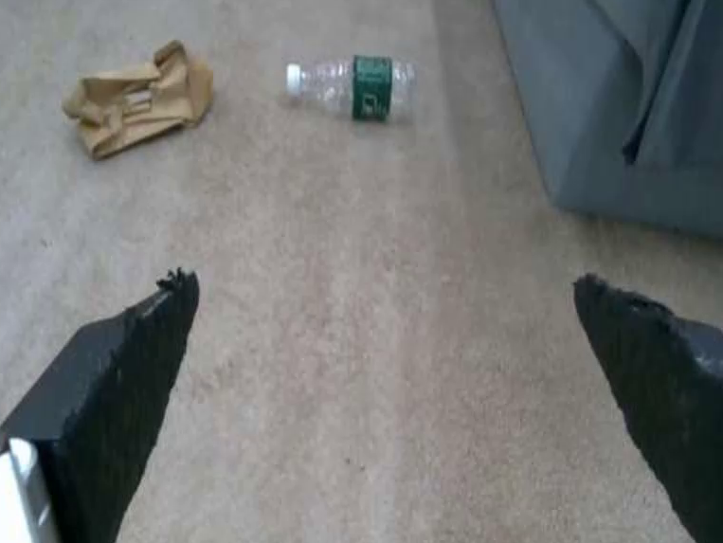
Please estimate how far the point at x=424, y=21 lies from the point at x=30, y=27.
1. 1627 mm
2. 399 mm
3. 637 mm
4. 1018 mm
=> 3
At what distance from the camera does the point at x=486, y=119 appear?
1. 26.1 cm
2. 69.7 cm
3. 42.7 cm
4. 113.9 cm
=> 2
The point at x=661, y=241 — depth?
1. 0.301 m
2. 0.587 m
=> 2
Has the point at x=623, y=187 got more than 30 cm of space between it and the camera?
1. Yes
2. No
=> 1
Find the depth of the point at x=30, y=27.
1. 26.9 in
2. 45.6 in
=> 1
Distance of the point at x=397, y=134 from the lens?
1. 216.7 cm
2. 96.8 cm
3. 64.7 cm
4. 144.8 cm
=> 3
